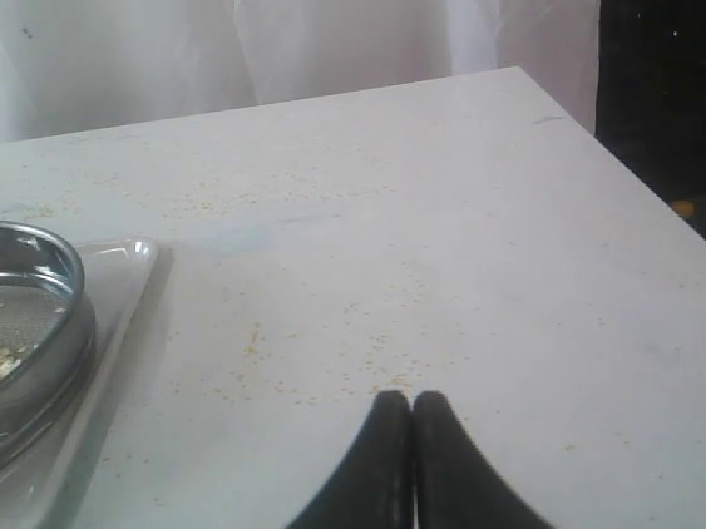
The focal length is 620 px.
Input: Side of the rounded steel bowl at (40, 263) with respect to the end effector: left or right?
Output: left
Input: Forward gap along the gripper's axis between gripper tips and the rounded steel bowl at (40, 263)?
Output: 26.8 cm
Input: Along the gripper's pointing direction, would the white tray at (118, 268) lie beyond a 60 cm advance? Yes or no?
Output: no
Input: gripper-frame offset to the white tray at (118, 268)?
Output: left by 20.0 cm; down by 7.7 cm; forward by 32.1 cm
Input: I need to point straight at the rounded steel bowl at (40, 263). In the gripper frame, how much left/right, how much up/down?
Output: left by 22.2 cm; down by 5.5 cm
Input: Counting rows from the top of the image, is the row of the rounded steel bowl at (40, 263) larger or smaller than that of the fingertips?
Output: smaller
